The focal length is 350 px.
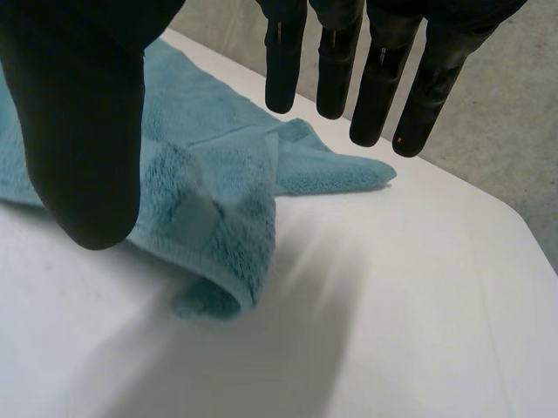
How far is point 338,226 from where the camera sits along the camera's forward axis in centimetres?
30.3

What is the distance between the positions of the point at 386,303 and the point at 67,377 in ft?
0.632

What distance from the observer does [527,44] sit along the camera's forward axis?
1.731ft

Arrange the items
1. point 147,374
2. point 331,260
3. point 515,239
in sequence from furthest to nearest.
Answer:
point 515,239
point 331,260
point 147,374

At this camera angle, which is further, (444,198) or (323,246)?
(444,198)

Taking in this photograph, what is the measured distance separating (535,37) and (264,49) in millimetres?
454

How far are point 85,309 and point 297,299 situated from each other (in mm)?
115

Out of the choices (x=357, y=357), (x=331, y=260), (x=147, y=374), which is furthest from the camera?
(x=331, y=260)

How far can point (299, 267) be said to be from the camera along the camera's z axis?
23.6cm

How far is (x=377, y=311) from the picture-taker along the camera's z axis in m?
0.231

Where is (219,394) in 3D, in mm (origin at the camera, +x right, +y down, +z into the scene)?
(-24, 81, 146)

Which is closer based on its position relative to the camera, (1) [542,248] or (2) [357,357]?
(2) [357,357]

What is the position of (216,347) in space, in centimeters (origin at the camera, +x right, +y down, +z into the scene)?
(-2.8, 6.8, 16.4)

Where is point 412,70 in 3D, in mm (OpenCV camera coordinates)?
(240, -239, 598)

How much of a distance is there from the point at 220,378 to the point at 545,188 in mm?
667

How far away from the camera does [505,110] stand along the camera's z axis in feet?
1.870

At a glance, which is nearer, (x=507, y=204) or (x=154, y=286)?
(x=154, y=286)

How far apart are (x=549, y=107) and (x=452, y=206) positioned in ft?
0.839

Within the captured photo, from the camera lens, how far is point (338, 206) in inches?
13.28

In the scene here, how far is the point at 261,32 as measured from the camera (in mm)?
674

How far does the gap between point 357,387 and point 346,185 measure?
23.1cm

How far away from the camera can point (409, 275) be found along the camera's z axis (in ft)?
0.929

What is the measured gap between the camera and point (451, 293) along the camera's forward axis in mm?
287
